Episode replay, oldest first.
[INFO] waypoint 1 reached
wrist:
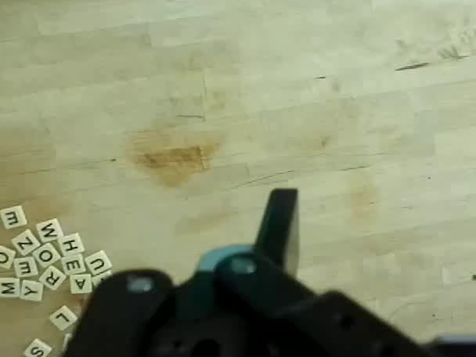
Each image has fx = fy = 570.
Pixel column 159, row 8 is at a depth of 20.6 inches.
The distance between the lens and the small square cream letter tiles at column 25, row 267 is 23.0 inches.
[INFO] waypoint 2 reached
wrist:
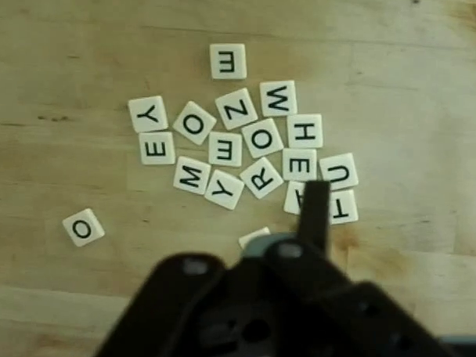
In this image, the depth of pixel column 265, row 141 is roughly 12.5 inches.
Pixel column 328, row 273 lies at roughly 4.4 inches from the camera.
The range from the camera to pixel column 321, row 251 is 5.0 inches.
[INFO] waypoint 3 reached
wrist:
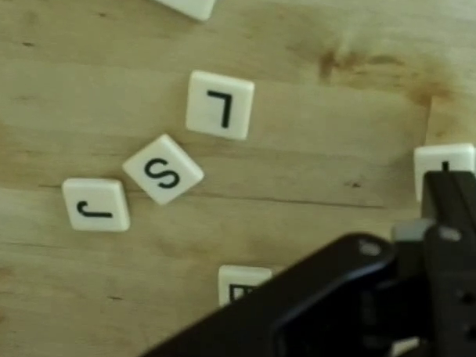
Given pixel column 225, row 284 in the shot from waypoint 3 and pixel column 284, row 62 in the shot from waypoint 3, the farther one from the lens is pixel column 225, row 284 in the shot from waypoint 3.
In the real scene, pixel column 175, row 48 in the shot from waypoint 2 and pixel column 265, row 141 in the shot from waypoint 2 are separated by 2.7 inches, point to point.
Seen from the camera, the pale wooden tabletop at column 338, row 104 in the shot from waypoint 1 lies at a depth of 21.0 inches.
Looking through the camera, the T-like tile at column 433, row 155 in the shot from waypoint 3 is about 6.7 inches away.
